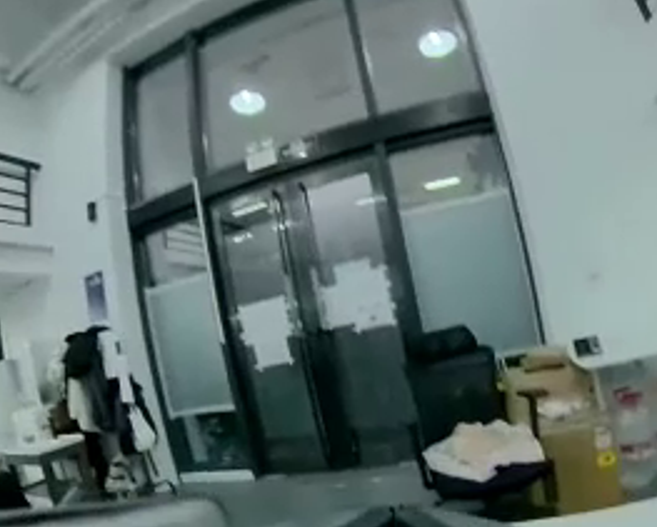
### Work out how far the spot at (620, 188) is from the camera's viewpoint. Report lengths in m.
Close to 2.065 m.

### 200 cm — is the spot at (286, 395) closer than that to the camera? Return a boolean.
false

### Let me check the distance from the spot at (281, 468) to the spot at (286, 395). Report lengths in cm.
It's about 68.1 cm.

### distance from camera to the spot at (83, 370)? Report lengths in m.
That's 2.997 m.

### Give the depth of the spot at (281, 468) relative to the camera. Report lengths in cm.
The camera is 305.6 cm from the spot at (281, 468).

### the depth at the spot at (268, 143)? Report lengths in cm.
Roughly 327.4 cm.

